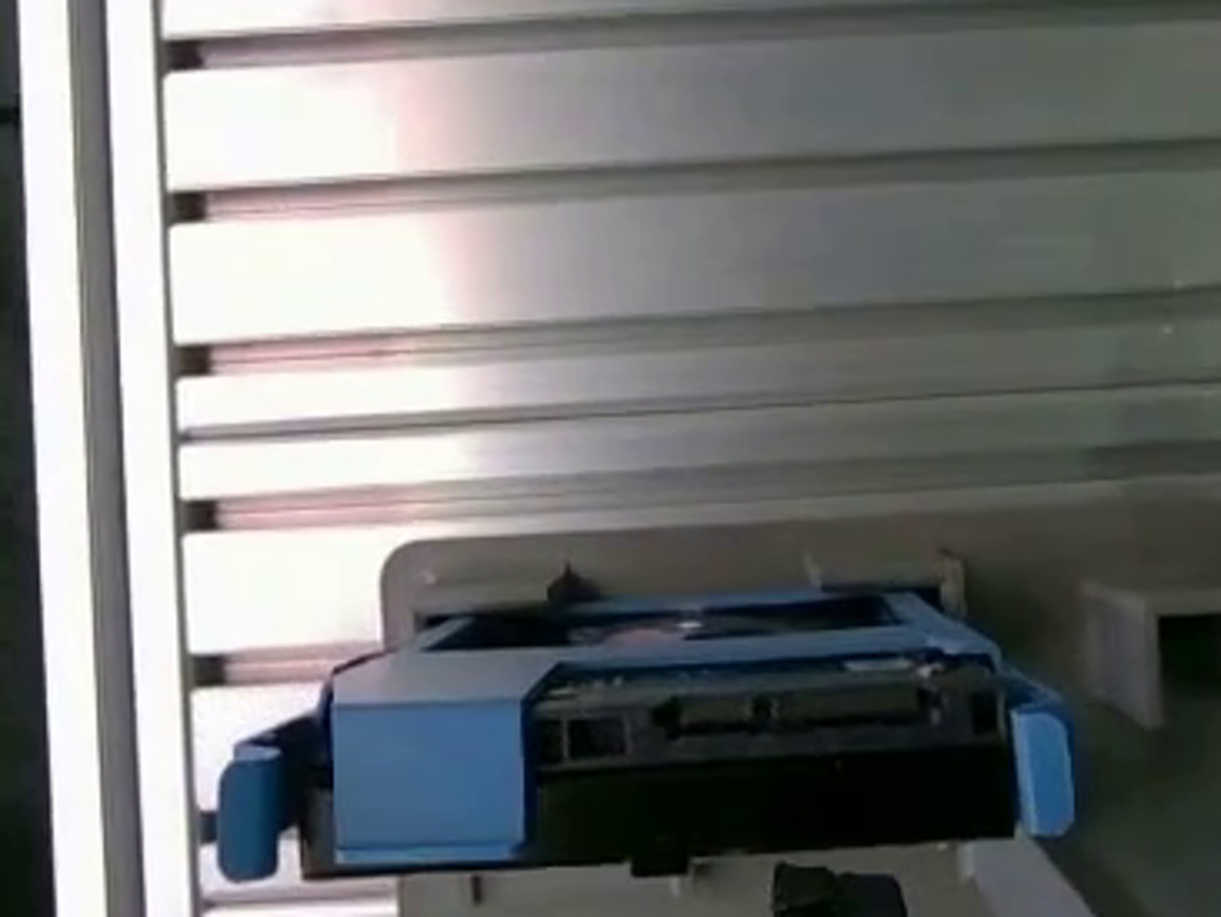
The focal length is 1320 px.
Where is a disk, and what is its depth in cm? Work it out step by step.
Pixel: (662, 741)
Edges: (231, 755), (1064, 718)
Size in pixels = √((1064 − 231)² + (755 − 718)²) = 834 px
Physical size ≈ 11.2 cm
Distance from the camera = focal length × physical size ÷ size in pixels = 1320 × 11.2 ÷ 834 = 17.7 cm
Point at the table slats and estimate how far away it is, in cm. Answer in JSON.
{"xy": [859, 91], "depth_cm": 34.4}
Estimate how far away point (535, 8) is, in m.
0.343
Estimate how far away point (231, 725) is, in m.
0.334
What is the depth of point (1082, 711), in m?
0.334
